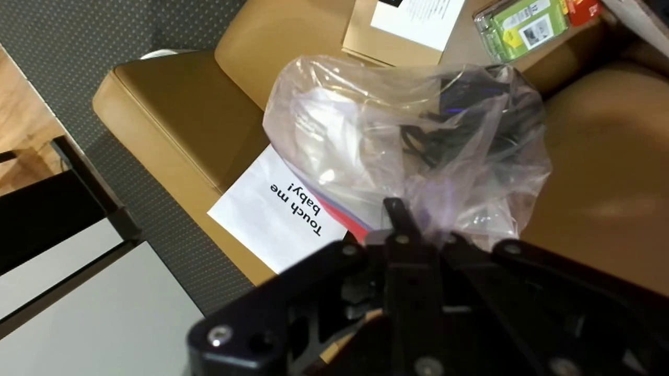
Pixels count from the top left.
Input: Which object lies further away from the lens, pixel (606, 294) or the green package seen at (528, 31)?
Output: That's the green package seen at (528, 31).
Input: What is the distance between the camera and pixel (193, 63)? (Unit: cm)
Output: I'd estimate 77.0 centimeters.
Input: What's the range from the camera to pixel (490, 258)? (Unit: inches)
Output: That's 4.8 inches.
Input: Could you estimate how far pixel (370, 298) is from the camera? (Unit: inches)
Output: It's roughly 4.9 inches from the lens.
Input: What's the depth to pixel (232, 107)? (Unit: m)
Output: It's roughly 0.778 meters from the lens.
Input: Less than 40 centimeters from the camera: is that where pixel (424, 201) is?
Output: yep
